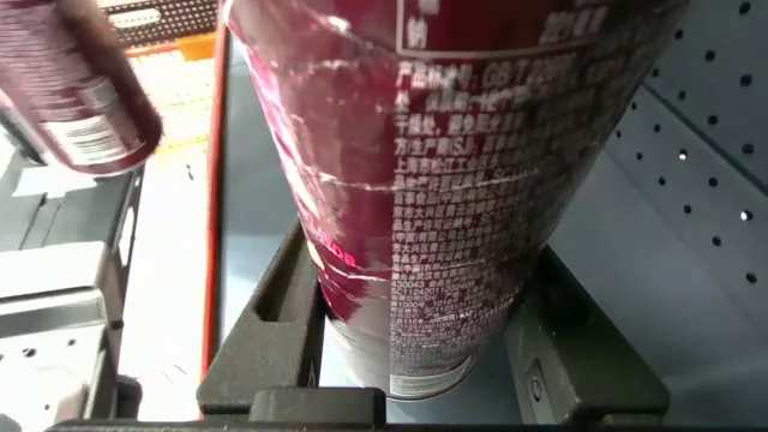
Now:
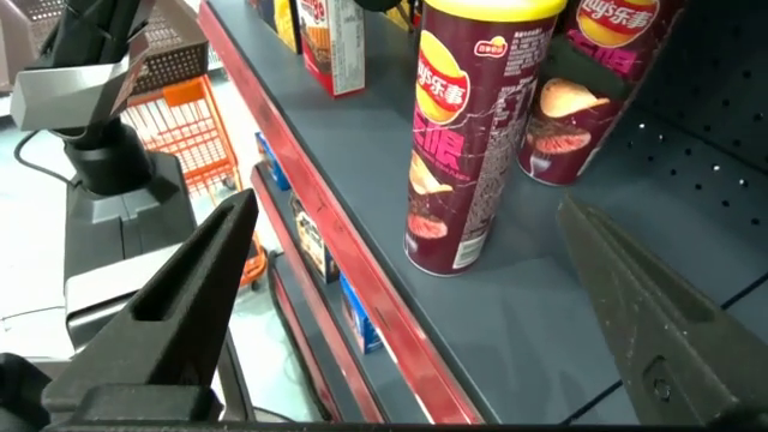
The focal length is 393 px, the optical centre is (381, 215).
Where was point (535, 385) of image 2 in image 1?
out of view
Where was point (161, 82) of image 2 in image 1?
[175, 32]
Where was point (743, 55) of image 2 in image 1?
out of view
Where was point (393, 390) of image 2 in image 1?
out of view
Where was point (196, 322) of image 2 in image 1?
on the gripper
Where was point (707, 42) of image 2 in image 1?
out of view
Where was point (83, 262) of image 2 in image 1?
out of view
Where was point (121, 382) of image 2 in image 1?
on the gripper
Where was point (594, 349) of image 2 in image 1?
out of view
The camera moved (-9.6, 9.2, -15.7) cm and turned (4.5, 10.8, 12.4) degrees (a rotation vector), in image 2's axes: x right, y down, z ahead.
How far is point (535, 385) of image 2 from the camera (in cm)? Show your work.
Match in image 1: out of view, so can't triangulate
Depth by eye: about 26.0 cm
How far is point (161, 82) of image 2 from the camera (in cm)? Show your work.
Match in image 1: (175, 32)
Lens distortion: small
Without the rotation = (175, 32) rotated by (-4.5, -10.8, -12.4) degrees = (41, 107)
Disparity in x = 41 - 161 = -120 px
Pixels from centre = 41 - 381 = -340 px
Depth = (focal length * move right - pixels from centre * move ahead) / disparity = (393 * (-9.6) - (-340) * (-15.7)) / (-120) = (-3772.8 - 5338) / (-120) = -9110.8 / (-120) = 75.9 cm
